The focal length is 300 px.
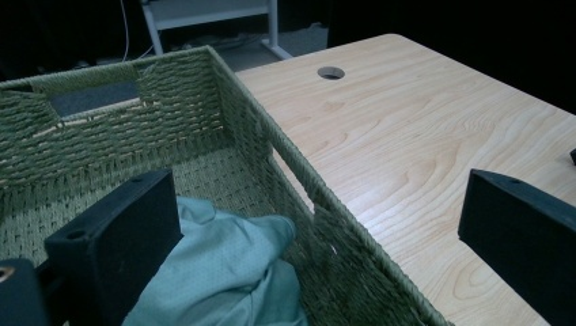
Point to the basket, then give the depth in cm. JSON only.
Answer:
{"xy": [238, 114], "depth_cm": 30.5}

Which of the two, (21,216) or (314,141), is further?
(314,141)

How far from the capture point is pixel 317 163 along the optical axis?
1.204 feet

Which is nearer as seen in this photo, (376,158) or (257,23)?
(376,158)

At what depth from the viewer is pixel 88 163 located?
0.34m

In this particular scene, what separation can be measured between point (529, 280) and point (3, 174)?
0.41 m

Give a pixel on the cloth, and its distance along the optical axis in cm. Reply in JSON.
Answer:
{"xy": [224, 272], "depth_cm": 18.3}

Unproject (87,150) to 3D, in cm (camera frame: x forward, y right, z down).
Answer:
(32.6, -22.4, -1.5)

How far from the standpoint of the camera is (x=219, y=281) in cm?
17.9

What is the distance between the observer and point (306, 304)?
242 mm

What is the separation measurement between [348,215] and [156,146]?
28.6 cm

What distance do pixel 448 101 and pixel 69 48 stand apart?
6.657 ft

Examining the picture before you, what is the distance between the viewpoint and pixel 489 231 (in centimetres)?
7.9

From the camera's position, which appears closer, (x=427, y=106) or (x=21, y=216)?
(x=21, y=216)

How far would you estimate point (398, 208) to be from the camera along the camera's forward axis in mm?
321

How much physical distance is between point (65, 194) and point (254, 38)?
85.50 inches

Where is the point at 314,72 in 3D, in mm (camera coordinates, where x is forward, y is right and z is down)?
(535, 48, -165)

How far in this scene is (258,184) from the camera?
1.104ft

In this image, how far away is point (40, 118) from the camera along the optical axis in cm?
28.4
